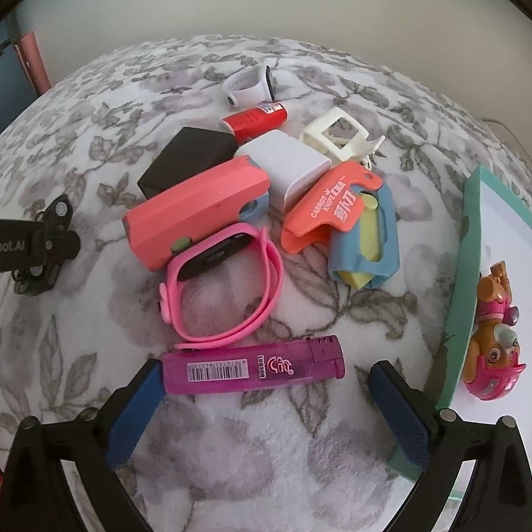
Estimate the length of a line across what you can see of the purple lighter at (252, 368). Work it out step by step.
Actual size ≈ 1.9 cm
Edges: (250, 346), (254, 390)
Size in pixels = √((254 - 250)² + (390 - 346)²) = 44 px
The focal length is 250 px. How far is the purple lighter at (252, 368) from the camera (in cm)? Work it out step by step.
Distance from the camera = focal length · actual size / size in pixels = 250 · 1.9 / 44 = 10.8 cm
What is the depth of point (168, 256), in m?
0.113
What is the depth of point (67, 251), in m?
0.120
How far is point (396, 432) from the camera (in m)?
0.075
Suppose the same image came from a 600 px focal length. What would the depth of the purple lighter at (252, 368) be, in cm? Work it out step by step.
Distance from the camera = focal length · actual size / size in pixels = 600 · 1.9 / 44 = 25.9 cm
